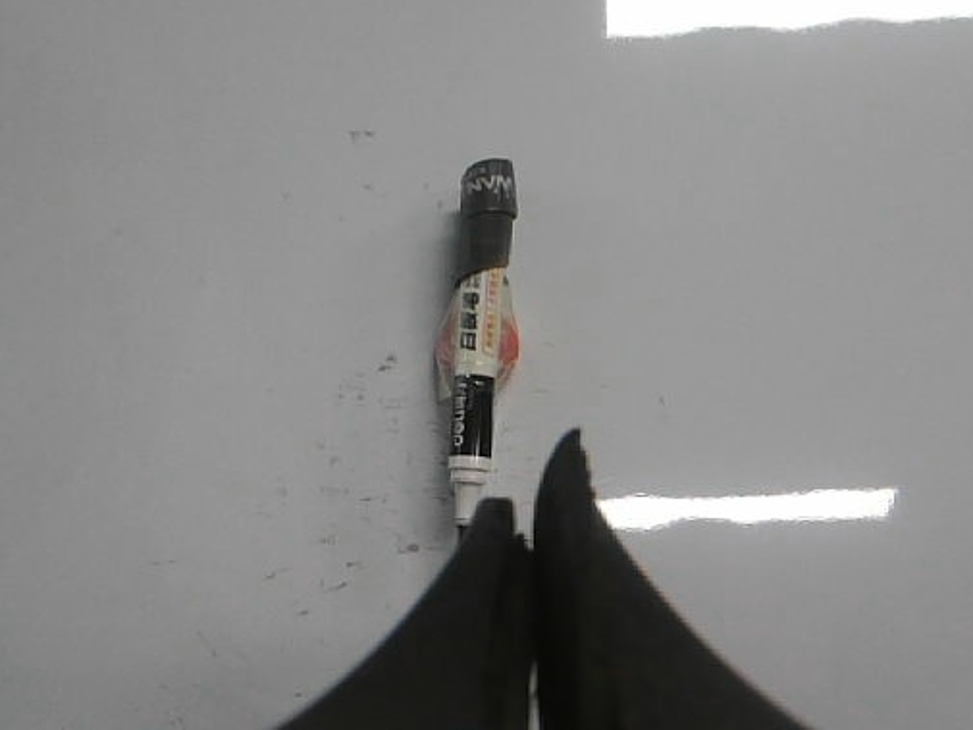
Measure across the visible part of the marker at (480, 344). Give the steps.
Actual size ≈ 2.7 cm
Edges: (440, 344), (517, 344)
Size in pixels = 517 - 440 = 77 px
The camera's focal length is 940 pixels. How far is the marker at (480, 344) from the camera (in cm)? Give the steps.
Depth = focal length × actual size / size in pixels = 940 × 2.7 / 77 = 33.0 cm
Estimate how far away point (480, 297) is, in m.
0.326
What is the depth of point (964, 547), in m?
0.335
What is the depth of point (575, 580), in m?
0.096
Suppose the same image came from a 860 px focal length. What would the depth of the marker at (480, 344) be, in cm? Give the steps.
Depth = focal length × actual size / size in pixels = 860 × 2.7 / 77 = 30.2 cm
